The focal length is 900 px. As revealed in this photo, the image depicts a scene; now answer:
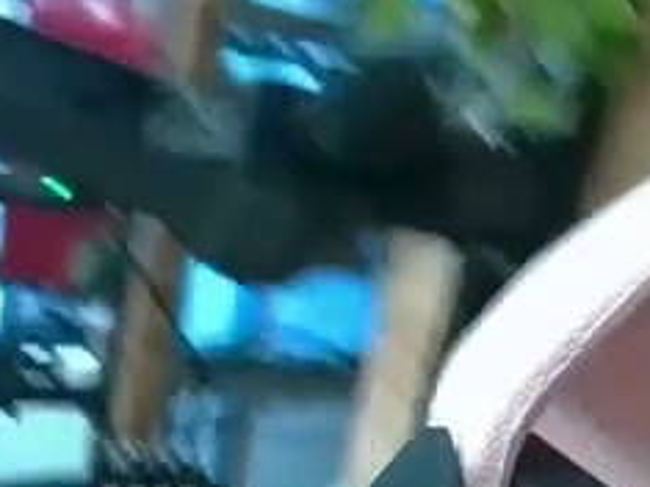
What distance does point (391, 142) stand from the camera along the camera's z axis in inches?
14.22

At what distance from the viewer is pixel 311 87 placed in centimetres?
36.6

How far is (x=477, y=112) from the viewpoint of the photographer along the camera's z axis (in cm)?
38.8

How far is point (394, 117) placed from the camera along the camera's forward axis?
1.188 ft

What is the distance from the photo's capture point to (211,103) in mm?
357

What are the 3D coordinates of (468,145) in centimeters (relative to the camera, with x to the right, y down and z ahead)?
(6.2, -4.2, 38.6)

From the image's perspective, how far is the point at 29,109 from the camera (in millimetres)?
344

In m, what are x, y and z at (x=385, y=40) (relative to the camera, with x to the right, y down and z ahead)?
(0.027, -0.084, 0.384)

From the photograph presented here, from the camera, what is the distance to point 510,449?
0.089 m

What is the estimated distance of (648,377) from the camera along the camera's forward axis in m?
0.111

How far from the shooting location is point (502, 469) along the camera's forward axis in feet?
0.291
